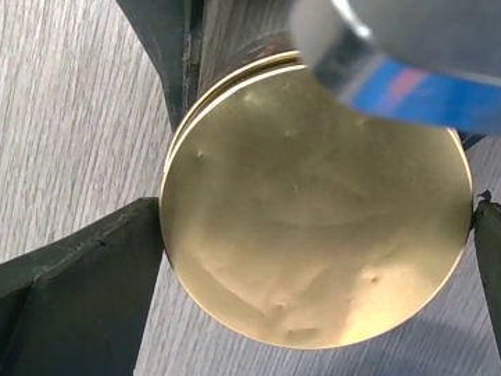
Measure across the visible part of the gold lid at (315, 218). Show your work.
Physical size ≈ 7.9 cm
Edges: (171, 155), (447, 276)
Apparent size = sqrt((447 - 171)^2 + (276 - 155)^2) = 301 px
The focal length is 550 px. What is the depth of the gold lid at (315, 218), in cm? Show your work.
Distance = focal length * physical size / apparent size = 550 * 7.9 / 301 = 14.4 cm
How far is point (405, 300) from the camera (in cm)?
14.9
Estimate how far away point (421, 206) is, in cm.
14.0
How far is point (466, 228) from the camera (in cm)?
14.3
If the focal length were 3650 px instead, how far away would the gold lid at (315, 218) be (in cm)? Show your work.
Distance = focal length * physical size / apparent size = 3650 * 7.9 / 301 = 95.8 cm
